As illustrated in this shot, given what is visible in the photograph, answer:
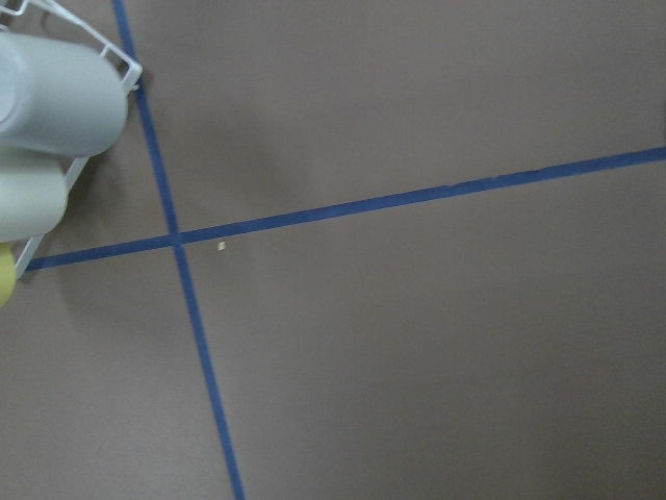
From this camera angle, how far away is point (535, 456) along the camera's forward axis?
404 mm

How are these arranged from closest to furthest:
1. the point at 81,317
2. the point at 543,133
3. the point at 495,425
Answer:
the point at 543,133, the point at 495,425, the point at 81,317

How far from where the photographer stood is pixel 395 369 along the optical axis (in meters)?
0.41

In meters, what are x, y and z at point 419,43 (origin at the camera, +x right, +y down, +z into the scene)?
(0.066, -0.160, 0.370)

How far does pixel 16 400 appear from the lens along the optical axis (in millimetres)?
455

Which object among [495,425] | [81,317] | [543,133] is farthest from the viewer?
[81,317]

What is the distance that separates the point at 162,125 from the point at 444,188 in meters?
0.24

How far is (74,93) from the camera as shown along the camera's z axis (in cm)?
28.6

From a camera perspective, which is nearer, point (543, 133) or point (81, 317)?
point (543, 133)

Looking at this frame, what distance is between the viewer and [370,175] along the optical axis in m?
0.39

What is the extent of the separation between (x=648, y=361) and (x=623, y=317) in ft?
0.14

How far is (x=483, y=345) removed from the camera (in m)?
0.40

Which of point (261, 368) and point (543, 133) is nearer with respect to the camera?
point (543, 133)

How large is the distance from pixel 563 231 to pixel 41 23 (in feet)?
1.50

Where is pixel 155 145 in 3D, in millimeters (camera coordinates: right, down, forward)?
(-149, -90, 406)

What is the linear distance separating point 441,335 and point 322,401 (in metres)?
0.12

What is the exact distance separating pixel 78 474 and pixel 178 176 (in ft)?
0.99

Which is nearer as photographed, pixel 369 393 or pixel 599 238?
pixel 599 238

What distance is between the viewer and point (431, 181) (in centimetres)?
38.3

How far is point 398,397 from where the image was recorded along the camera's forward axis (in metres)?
0.41

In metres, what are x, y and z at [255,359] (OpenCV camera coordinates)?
(-0.068, 0.093, 0.421)

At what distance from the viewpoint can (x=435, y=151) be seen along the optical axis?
0.38m

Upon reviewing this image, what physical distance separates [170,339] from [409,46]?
12.40 inches
